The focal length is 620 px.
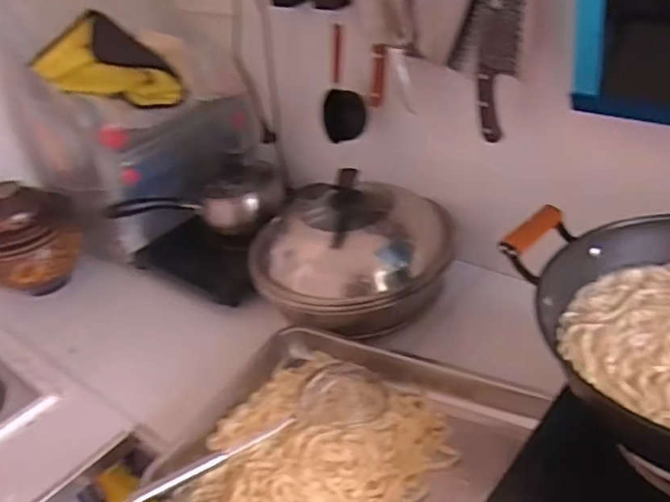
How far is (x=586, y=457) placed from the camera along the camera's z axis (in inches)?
26.92

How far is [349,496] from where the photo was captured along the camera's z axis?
76.6cm

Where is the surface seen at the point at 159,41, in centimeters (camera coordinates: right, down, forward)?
(-33.3, -39.9, 121.3)

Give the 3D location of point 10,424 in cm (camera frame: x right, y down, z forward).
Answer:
(-49.0, 26.3, 98.0)

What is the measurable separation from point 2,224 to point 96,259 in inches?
6.91

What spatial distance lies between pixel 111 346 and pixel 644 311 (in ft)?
2.792

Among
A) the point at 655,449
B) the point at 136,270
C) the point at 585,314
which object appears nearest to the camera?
the point at 655,449

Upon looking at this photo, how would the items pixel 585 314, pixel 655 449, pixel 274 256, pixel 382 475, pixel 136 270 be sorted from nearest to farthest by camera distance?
pixel 655 449 → pixel 585 314 → pixel 382 475 → pixel 274 256 → pixel 136 270

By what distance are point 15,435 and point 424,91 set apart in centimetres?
82.0

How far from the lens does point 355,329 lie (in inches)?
39.21

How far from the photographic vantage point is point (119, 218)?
123.2 centimetres

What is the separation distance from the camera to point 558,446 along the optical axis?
2.266 feet

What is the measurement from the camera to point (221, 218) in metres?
1.235

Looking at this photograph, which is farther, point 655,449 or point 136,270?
point 136,270

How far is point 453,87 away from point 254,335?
0.549 meters

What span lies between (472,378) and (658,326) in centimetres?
34.8

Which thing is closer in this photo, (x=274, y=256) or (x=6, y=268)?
(x=274, y=256)

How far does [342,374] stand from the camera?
90.9 cm

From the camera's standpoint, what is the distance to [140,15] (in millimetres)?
1349

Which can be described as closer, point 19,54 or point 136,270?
point 19,54

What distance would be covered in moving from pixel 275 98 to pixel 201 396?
0.596 m

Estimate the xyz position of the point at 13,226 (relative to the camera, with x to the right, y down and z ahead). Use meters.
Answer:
(-0.600, -0.046, 1.212)

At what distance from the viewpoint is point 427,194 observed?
1.065m
